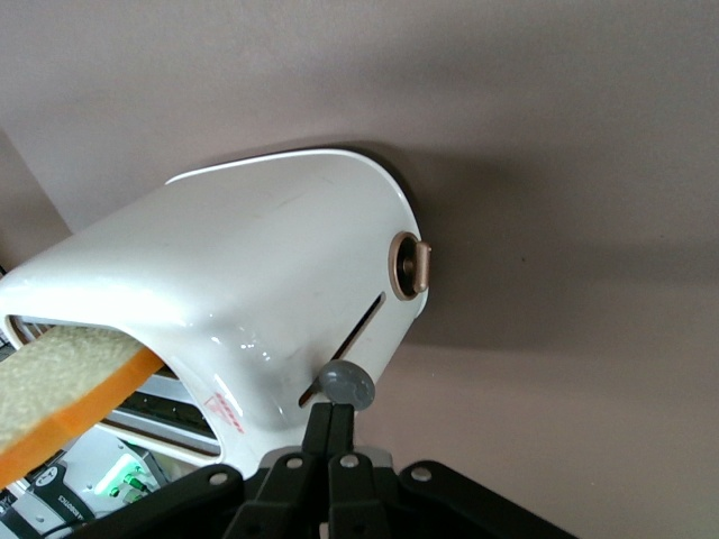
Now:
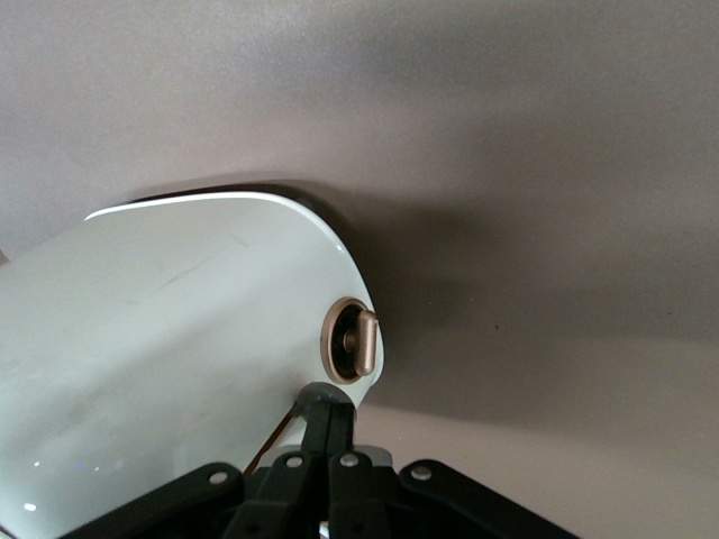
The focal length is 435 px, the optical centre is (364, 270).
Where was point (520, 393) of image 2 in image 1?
[541, 318]
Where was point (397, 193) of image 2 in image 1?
[445, 149]
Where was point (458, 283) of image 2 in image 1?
[493, 223]
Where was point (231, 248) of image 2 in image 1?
[322, 186]
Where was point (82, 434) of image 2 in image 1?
[247, 294]
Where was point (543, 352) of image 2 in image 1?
[561, 278]
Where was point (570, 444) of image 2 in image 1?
[582, 362]
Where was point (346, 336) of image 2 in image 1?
[405, 262]
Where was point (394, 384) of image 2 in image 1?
[434, 316]
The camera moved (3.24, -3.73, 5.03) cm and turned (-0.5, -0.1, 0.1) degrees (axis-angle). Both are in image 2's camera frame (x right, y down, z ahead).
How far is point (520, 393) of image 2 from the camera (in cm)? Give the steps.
Same point in image 1: (541, 318)
Lens distortion: small
With the camera's turn undone = (541, 318) rotated by (0.5, 0.1, -0.1) degrees = (542, 314)
Disparity in y = 314 - 393 = -79 px
Pixels from centre = 314 - 270 = 44 px
Depth = (focal length * move down - pixels from centre * move ahead) / disparity = (435 * (-3.73) - 44 * 5.03) / (-79) = (-1622.55 - 221.32) / (-79) = -1843.87 / (-79) = 23.3 cm
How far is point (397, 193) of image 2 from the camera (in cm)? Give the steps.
Same point in image 1: (445, 149)
Lens distortion: small
With the camera's turn undone = (445, 149) rotated by (0.5, 0.1, -0.1) degrees = (446, 145)
Disparity in x = 446 - 397 = 49 px
Pixels from centre = 446 - 364 = 82 px
Depth = (focal length * move right - pixels from centre * move ahead) / disparity = (435 * 3.24 - 82 * 5.03) / 49 = (1409.4 - 412.46) / 49 = 996.94 / 49 = 20.3 cm
